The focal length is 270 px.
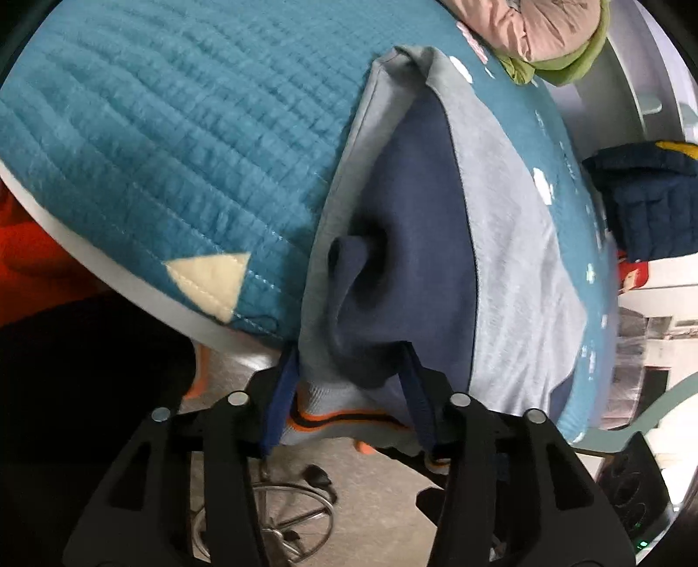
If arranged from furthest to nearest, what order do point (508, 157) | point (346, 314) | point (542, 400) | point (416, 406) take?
1. point (542, 400)
2. point (508, 157)
3. point (346, 314)
4. point (416, 406)

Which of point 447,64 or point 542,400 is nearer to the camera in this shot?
point 447,64

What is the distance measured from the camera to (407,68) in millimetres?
143

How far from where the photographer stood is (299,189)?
11.2cm

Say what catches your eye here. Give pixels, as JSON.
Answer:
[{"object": "sweatshirt", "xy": [515, 279]}]

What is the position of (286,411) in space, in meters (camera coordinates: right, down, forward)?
(-0.023, 0.047, 0.086)

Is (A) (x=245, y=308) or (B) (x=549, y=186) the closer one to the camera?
(A) (x=245, y=308)

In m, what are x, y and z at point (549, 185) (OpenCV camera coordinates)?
(0.346, -0.167, 0.350)

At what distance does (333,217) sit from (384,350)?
62 mm

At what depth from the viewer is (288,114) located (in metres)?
0.110

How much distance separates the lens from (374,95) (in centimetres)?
13.6

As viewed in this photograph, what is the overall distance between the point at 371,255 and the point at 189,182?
0.081 m

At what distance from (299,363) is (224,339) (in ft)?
0.116

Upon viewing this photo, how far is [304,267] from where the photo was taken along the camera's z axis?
4.50 inches

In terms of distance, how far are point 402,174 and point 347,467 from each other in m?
0.741

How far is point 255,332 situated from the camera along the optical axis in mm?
109

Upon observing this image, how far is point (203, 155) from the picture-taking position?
0.294 feet

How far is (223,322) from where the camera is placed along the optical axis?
10.3cm
